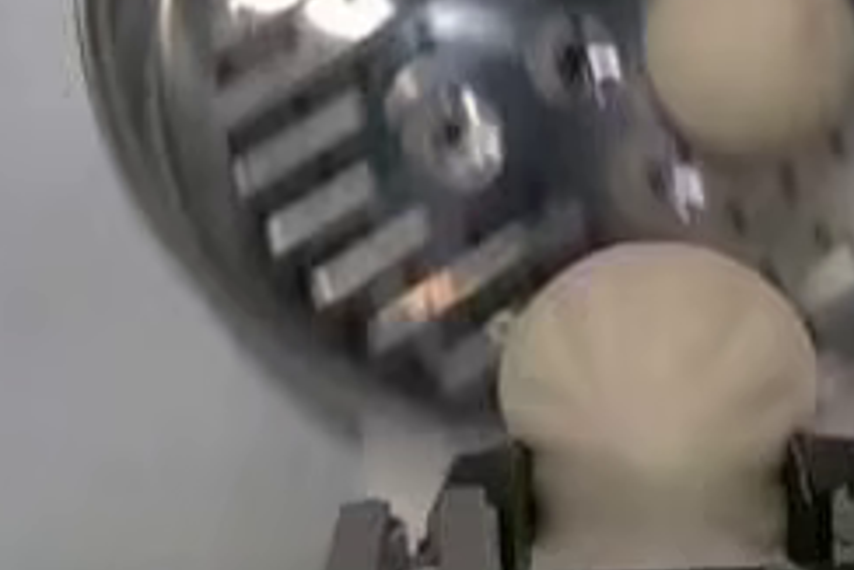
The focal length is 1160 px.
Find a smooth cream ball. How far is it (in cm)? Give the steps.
Position in the image: (750, 19)
Endpoints: (651, 84), (849, 5)
Size in the image = √((849 − 651)² + (84 − 5)²) = 213 px
Actual size ≈ 7.1 cm
Distance from the camera = focal length × actual size ÷ size in the image = 1160 × 7.1 ÷ 213 = 38.7 cm
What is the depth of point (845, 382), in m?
0.372
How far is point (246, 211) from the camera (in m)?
0.380
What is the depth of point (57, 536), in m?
0.473
